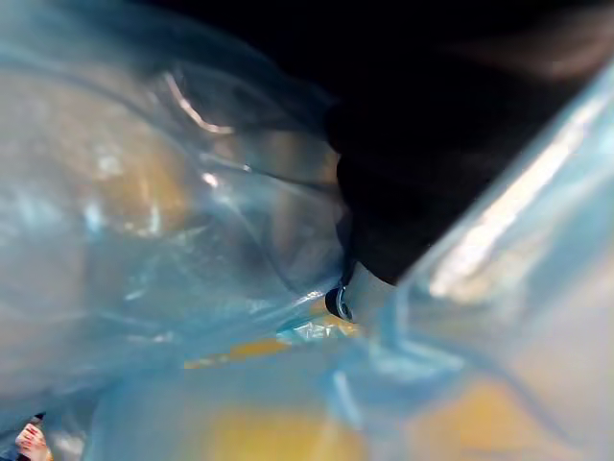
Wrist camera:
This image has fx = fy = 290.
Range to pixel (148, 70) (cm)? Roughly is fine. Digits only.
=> 9
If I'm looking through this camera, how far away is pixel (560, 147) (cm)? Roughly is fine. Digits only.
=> 15
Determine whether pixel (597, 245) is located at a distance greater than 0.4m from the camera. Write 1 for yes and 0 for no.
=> 0
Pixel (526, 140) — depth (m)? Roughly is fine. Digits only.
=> 0.09
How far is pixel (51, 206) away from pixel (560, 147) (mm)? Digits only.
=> 230
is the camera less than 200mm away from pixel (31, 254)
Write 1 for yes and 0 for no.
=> 1
